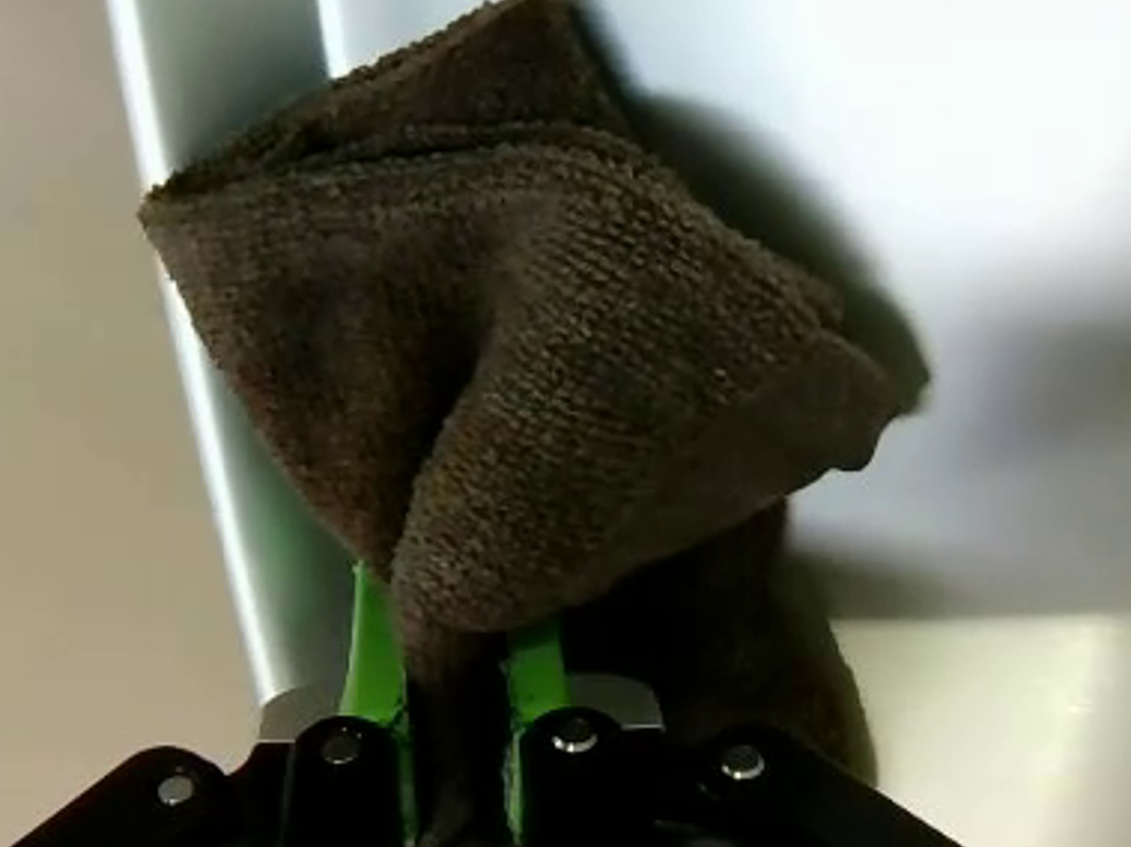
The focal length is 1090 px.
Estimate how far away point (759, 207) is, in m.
0.12
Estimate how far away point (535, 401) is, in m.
0.11
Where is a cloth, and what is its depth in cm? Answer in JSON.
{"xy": [538, 380], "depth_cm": 11.1}
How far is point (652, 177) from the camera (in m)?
0.11
